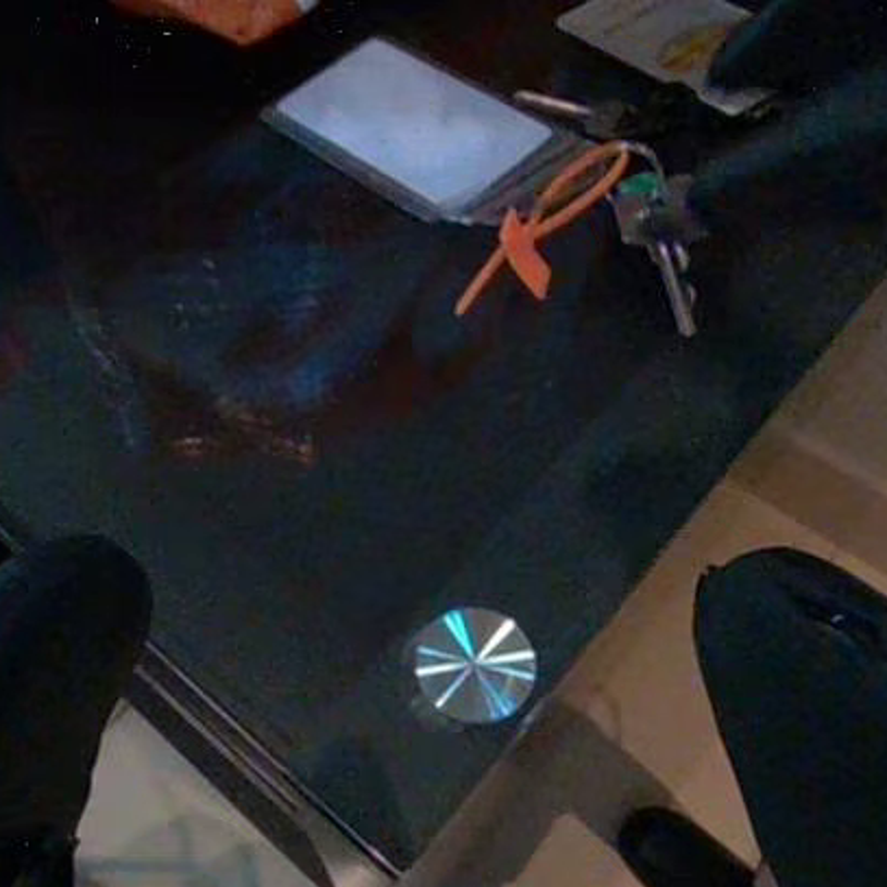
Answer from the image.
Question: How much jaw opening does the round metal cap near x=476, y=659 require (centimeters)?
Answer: 2.9 cm

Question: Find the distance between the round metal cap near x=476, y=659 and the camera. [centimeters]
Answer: 20.9 cm

